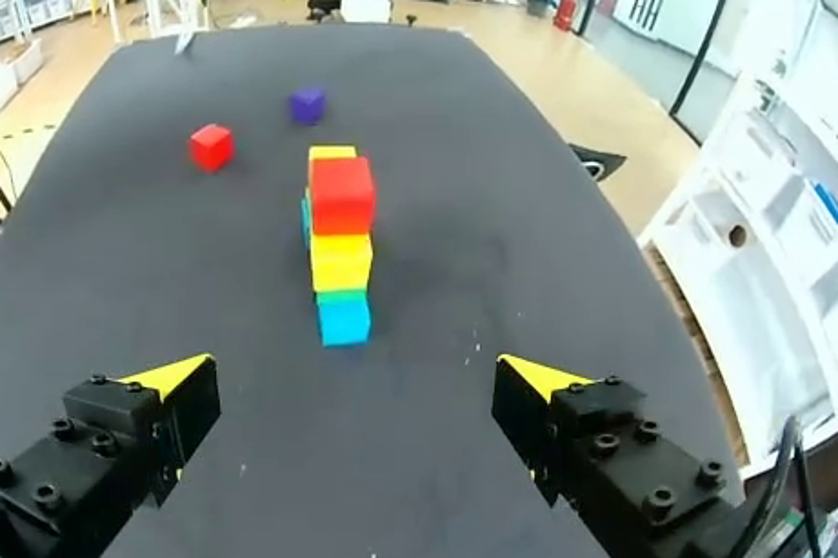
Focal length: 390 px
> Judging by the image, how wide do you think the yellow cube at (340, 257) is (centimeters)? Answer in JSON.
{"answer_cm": 3.2}
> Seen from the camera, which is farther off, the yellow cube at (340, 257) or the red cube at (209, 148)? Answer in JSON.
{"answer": "red cube"}
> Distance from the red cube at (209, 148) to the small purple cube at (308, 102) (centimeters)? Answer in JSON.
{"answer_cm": 12.1}
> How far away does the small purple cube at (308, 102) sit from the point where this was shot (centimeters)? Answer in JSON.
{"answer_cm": 39.8}
